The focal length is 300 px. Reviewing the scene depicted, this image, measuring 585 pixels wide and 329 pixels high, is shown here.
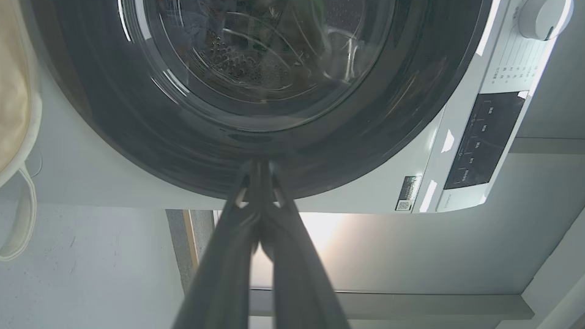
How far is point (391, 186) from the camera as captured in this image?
0.479 meters

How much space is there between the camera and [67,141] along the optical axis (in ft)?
1.410

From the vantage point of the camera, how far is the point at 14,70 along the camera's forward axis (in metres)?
0.321

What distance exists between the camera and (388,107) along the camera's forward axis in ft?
1.272

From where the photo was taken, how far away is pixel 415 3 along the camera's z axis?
1.106ft

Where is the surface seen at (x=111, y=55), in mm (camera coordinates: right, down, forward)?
(-220, -132, 335)

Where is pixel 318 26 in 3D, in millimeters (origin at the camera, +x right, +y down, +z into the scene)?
(33, -175, 372)

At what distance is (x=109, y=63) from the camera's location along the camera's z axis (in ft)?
1.107

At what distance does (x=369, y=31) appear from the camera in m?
0.364

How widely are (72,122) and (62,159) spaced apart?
0.082 meters

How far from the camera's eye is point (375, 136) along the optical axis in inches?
15.87

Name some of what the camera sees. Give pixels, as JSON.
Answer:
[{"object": "white dial", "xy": [544, 14]}, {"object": "dark control panel", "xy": [482, 137]}]

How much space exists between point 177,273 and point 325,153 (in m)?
1.604

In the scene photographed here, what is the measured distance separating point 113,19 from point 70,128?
19.2 centimetres

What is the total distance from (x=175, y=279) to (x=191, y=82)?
1.608 m
